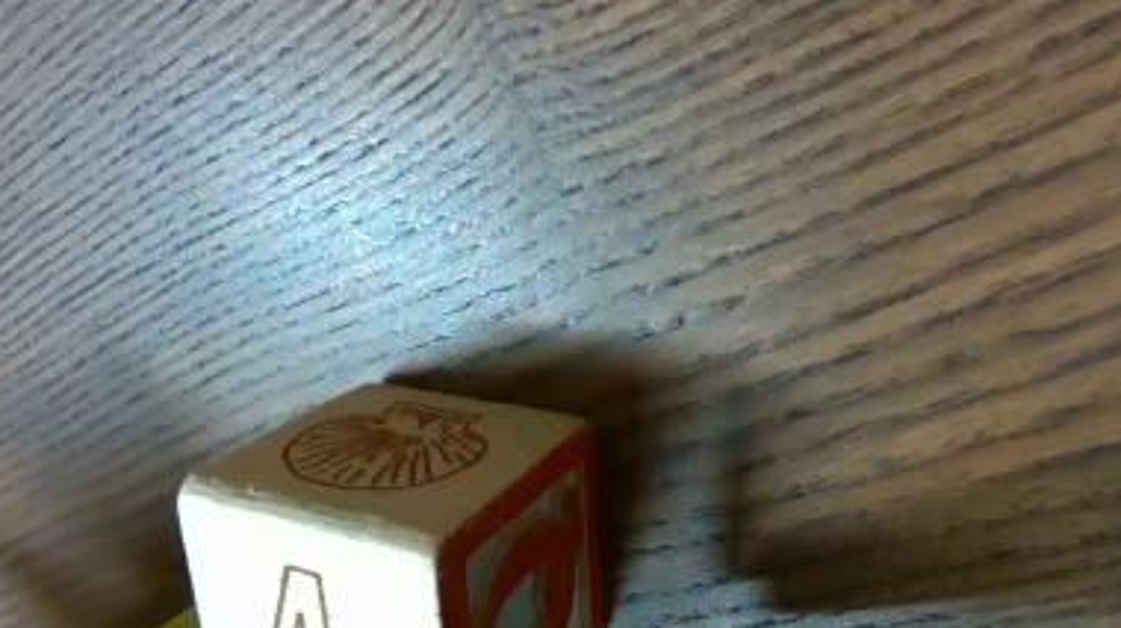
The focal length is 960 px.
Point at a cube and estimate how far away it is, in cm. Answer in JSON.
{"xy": [393, 529], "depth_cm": 8.2}
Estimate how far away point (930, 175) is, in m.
0.083
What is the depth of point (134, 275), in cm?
12.8
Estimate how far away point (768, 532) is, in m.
0.101
